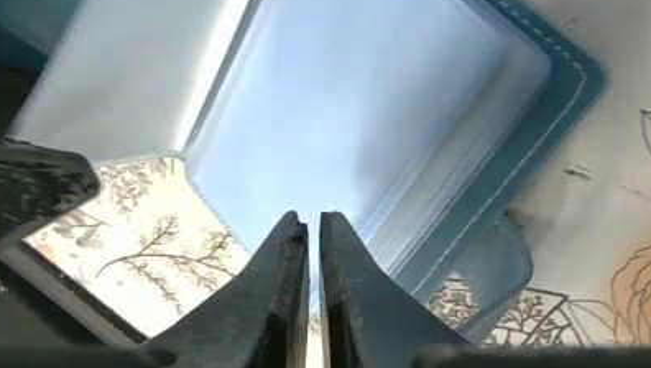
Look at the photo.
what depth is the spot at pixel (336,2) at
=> Roughly 14.9 cm.
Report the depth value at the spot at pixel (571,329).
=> Roughly 16.1 cm.
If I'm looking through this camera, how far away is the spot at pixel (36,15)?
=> Roughly 17.6 cm.
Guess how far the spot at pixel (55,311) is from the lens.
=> Roughly 31.5 cm.
